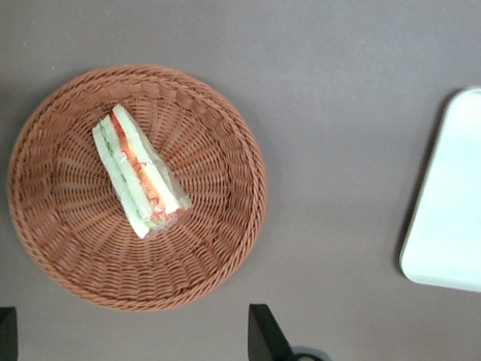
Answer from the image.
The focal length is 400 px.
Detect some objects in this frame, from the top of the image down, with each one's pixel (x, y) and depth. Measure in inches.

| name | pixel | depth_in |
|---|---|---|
| wrapped sandwich | [152, 200] | 15.3 |
| brown wicker basket | [65, 212] | 19.6 |

